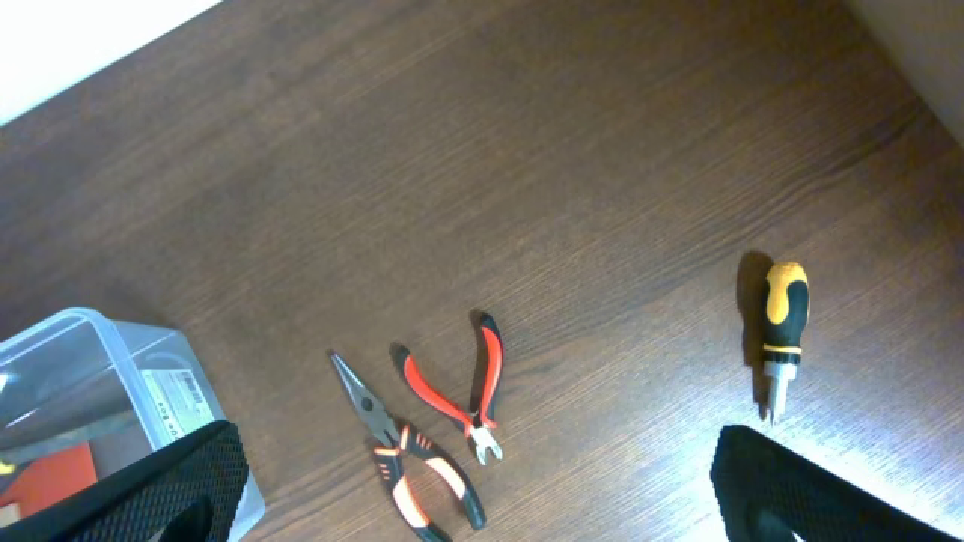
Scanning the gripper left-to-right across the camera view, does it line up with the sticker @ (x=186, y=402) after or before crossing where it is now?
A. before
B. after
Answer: A. before
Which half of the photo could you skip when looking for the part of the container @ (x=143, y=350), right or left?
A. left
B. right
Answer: B. right
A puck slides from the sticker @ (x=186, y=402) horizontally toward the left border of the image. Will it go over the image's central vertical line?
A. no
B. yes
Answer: A. no
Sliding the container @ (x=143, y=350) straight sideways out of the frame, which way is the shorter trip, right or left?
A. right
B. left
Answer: B. left
